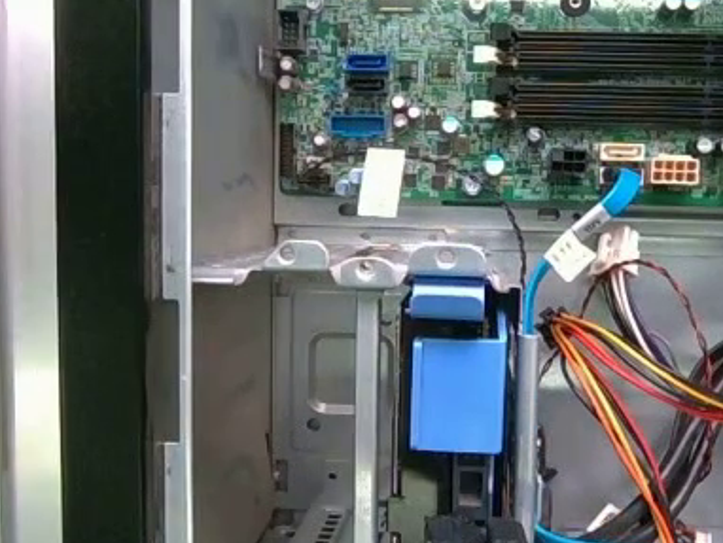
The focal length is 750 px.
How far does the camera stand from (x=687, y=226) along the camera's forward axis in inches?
11.87

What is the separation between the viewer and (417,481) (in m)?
0.178

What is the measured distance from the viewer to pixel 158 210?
166mm

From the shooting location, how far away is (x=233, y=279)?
0.177 m

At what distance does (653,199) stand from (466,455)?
0.556 ft

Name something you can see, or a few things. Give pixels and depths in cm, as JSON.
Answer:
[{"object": "disk", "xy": [453, 385], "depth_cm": 17.0}]

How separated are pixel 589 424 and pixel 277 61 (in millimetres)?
204

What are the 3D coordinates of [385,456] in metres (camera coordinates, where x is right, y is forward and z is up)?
(0.006, 0.183, -0.045)

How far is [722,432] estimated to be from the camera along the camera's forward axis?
12.36 inches

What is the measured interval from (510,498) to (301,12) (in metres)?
0.209

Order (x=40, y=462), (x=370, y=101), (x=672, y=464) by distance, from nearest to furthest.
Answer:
(x=672, y=464)
(x=370, y=101)
(x=40, y=462)

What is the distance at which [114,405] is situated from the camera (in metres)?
0.166

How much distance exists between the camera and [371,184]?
251 millimetres

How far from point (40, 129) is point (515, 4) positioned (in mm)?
218

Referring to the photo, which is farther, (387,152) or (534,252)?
(534,252)

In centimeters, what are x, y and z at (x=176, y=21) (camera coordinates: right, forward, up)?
(-3.9, 16.3, 5.3)

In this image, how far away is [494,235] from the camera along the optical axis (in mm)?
312

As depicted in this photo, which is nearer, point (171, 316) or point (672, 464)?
point (171, 316)
